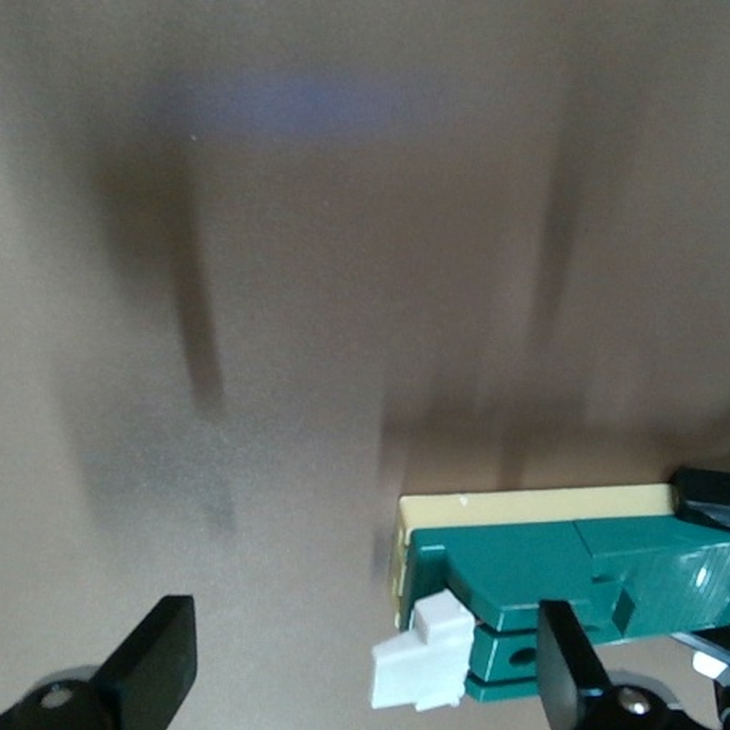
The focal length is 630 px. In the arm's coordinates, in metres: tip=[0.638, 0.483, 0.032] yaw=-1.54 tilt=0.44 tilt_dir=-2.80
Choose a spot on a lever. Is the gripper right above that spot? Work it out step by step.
Lever: at (423, 653)
Going straight down, the gripper lands at: (359, 518)
Error right in the image ≈ 0.012 m
Error up in the image ≈ -0.008 m
Image right, in the arm's axes = (cos(yaw), sin(yaw)) = (cos(-1.54), sin(-1.54)) = (0.031, -1.000)
Image up, in the arm's axes = (-sin(yaw), cos(yaw)) = (1.000, 0.031)
Move = error right · image right + error up · image up = 0.012 · (0.031, -1.000) + (-0.008) · (1.000, 0.031) = (-0.008, -0.012) m
Goal = tip + move = (0.638, 0.483) + (-0.008, -0.012) = (0.630, 0.471) m
Distance to move = √((-0.008)² + (-0.012)²) = 0.014 m
Lined up (within 0.02 m)? 0.014 < 0.02, so yes
